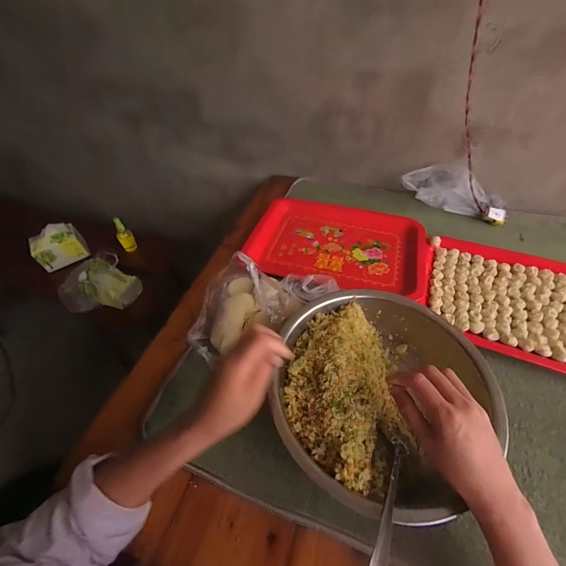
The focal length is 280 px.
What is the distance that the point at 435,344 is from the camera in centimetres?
41.9

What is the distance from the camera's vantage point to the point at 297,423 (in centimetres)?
34.5

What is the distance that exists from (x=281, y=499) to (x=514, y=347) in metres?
0.427

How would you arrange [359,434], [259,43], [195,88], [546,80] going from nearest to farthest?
[359,434] < [546,80] < [259,43] < [195,88]

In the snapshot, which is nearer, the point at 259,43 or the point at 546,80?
the point at 546,80

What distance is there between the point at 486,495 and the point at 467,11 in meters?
0.775

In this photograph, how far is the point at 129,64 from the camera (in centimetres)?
80.5

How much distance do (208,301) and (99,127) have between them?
34.71 inches

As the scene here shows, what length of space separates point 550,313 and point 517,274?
0.094m

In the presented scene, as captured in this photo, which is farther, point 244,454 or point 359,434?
point 244,454

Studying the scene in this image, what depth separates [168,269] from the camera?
1031 millimetres

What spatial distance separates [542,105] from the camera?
57.3cm

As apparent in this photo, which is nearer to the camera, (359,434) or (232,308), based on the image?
(359,434)

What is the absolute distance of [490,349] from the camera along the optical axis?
45.4 cm

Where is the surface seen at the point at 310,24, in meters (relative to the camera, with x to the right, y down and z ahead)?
(0.059, -0.567, 0.607)

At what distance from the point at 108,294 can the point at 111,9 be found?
72.8 centimetres

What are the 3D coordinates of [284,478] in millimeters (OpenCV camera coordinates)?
(2, 246, 348)

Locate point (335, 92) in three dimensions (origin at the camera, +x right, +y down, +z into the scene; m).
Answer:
(0.128, -0.466, 0.679)

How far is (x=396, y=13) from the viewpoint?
1.832 ft

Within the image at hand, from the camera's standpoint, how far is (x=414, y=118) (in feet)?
2.190

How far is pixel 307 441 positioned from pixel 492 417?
0.726 ft

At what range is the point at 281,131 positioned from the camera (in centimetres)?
77.7

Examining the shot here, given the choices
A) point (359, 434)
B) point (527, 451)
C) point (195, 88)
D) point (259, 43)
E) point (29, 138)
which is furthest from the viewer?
point (29, 138)
